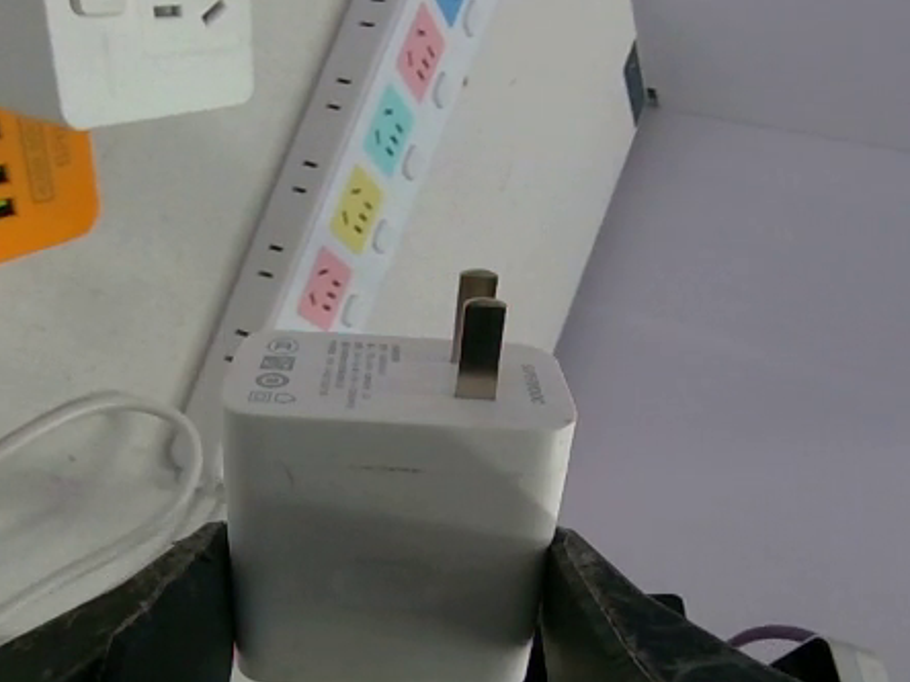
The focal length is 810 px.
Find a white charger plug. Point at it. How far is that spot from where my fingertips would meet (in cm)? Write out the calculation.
Where the fingertips would meet: pixel (392, 544), depth ≈ 14.9 cm
White charger plug: pixel (398, 465), depth ≈ 12.0 cm
Ahead = object depth - fingertip depth = 12.0 - 14.9 = -2.9 cm
Right of the fingertips ≈ 0.2 cm
Down from the fingertips ≈ -1.5 cm
Total distance = sqrt(ahead^2 + right^2 + down^2) = sqrt((-2.9)^2 + 0.2^2 + (-1.5)^2) = 3.3 cm
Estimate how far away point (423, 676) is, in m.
0.143
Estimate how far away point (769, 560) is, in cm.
80.6
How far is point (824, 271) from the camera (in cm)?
82.4
